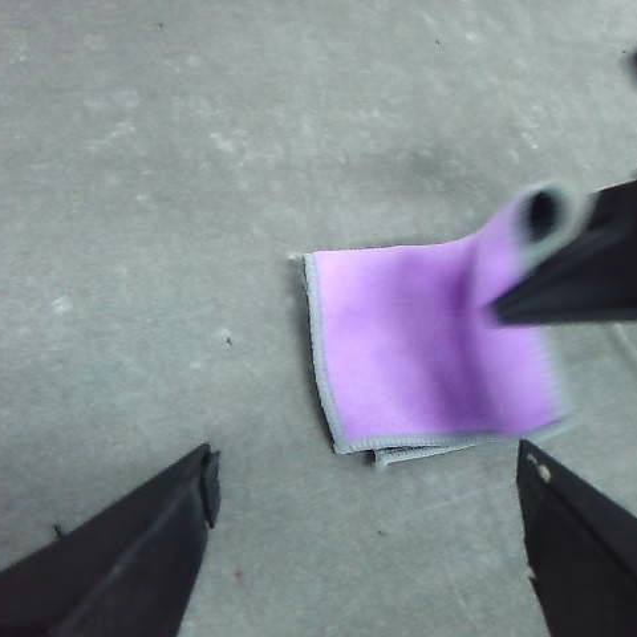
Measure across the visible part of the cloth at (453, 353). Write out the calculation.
Real size ≈ 11.9 cm
Edge pixels: (431, 245), (472, 443)
Size in the image = sqrt((472 - 431)^2 + (443 - 245)^2) = 202 px
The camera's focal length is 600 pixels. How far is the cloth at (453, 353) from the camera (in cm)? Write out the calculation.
Distance from the camera = focal length * real size / size in the image = 600 * 11.9 / 202 = 35.3 cm
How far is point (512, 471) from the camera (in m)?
0.33
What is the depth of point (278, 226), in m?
0.36
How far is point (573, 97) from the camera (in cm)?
54.4
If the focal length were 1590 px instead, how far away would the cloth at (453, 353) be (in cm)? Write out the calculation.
Distance from the camera = focal length * real size / size in the image = 1590 * 11.9 / 202 = 93.7 cm
